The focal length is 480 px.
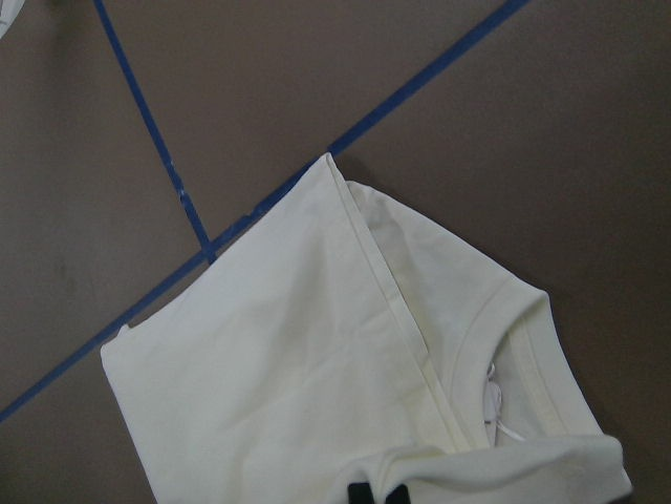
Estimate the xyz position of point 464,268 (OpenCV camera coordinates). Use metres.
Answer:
(0.079, 0.011, 0.300)

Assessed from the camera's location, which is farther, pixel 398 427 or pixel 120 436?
pixel 120 436

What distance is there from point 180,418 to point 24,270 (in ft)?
0.884

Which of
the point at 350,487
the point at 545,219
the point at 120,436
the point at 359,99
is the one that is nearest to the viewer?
the point at 350,487

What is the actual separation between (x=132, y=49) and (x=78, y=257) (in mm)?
211

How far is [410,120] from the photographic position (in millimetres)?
336

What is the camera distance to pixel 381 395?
1.020ft

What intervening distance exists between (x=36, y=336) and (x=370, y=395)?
383 mm

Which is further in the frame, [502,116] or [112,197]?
[112,197]

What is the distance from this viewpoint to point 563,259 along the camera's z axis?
0.286 m

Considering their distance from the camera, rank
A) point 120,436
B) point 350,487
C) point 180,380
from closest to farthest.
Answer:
point 350,487 < point 180,380 < point 120,436

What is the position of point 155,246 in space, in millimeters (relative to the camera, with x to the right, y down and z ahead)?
(-163, -4, 436)

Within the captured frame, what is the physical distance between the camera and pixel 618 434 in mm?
264

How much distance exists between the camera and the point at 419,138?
13.08 inches

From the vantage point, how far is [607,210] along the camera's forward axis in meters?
0.278

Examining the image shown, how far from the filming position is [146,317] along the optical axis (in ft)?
1.422

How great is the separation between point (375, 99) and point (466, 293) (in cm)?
15.4

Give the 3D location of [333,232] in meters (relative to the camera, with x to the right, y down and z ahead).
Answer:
(-0.002, -0.012, 0.338)

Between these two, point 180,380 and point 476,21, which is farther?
point 180,380

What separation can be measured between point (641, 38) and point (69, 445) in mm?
564

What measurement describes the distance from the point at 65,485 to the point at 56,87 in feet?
1.335

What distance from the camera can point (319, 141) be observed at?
14.50 inches

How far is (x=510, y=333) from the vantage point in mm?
285
